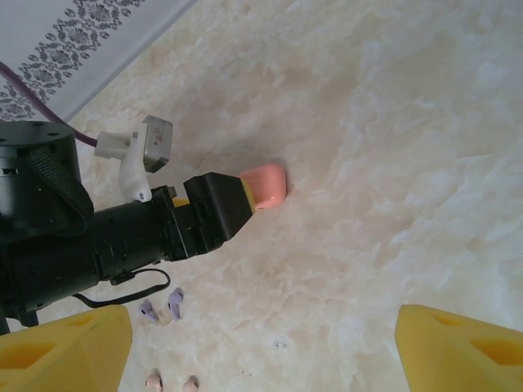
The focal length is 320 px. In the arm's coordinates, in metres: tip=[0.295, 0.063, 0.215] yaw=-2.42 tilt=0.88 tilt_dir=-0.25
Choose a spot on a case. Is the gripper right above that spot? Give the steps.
Case: at (267, 184)
Where the gripper would land: (405, 292)
Offset right in the image: about -0.117 m
Offset up in the image: about 0.105 m
Image right, in the arm's axes = (cos(yaw), sin(yaw)) = (cos(-2.42), sin(-2.42)) = (-0.751, -0.661)
Image up, in the arm's axes = (-sin(yaw), cos(yaw)) = (0.661, -0.751)
Move = offset right * image right + offset up * image up = -0.117 * (-0.751, -0.661) + 0.105 * (0.661, -0.751) = (0.157, -0.002) m
New position = tip + move = (0.295, 0.063) + (0.157, -0.002) = (0.452, 0.061) m
Distance to move = sqrt(0.157^2 + (-0.002)^2) = 0.157 m
Lined up (within 0.02 m)? 0.157 >= 0.02, so no
